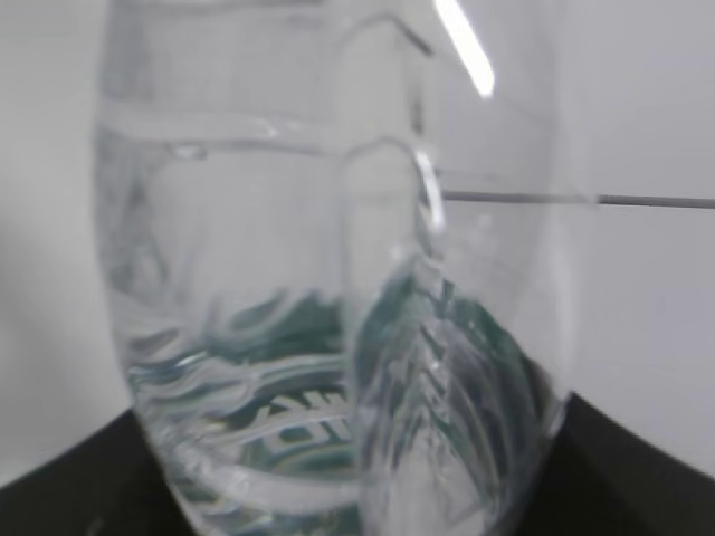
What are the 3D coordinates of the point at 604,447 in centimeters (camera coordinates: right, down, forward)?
(3.3, 2.7, 7.4)

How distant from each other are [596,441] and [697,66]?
9.53 inches

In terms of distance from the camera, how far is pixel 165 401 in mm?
89

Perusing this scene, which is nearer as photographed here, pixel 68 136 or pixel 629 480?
pixel 629 480

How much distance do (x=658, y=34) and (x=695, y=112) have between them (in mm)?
41

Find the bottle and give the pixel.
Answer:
(335,289)

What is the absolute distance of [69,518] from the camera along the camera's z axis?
2.36 inches

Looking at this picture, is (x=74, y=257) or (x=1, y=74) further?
(x=74, y=257)

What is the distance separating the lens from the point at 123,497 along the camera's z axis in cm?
6.5

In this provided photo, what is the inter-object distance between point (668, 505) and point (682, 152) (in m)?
0.24

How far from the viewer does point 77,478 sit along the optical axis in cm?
7.0

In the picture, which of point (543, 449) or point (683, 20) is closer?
point (543, 449)

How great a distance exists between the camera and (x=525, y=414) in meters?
0.09

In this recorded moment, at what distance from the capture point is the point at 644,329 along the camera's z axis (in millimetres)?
263

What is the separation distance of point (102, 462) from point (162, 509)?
0.01 m

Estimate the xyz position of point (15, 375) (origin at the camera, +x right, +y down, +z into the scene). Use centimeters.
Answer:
(-12.3, 4.6, 19.7)

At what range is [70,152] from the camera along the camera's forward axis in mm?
225

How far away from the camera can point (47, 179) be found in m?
0.21
